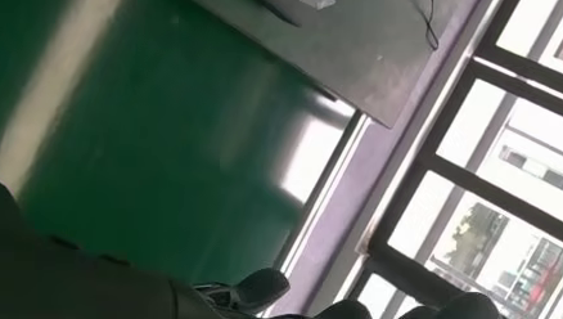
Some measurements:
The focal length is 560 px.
camera to the spot at pixel 436,156 distance pls
239cm
Distance of the spot at pixel 14,32 from the lens?
36cm
Estimate the distance from the camera to the spot at pixel 543,95.
227cm
The spot at pixel 429,219 or the spot at pixel 269,251: which one is nearer the camera?
the spot at pixel 269,251
What's the distance to the spot at pixel 411,188 from the camera position?
237cm
